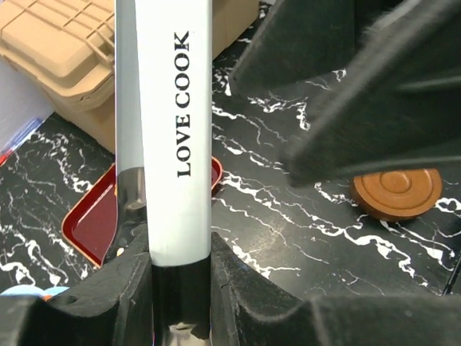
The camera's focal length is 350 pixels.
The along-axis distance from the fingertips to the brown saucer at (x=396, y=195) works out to 21.1 cm.
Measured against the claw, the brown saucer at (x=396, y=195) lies right.
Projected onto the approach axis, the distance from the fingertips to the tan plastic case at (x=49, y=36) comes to 36.1 cm.
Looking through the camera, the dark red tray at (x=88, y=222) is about 55.7 cm away.
